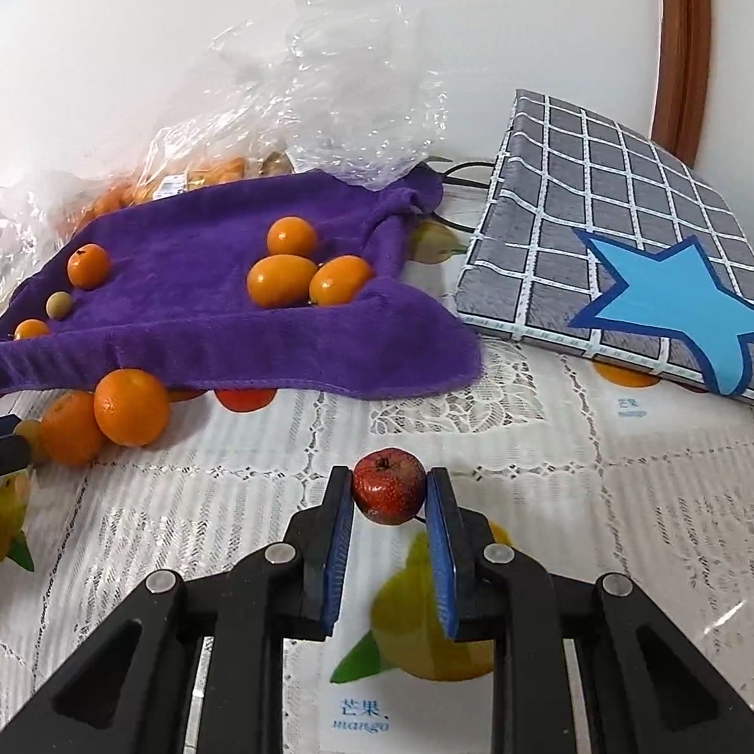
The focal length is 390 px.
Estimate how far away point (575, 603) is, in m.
0.062
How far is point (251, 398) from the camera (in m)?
0.186
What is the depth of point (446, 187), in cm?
34.2
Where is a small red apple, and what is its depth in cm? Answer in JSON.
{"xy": [389, 479], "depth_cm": 10.5}
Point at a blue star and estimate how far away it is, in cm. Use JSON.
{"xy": [669, 292], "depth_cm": 19.3}
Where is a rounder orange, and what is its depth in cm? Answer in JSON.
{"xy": [131, 398], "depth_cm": 15.4}
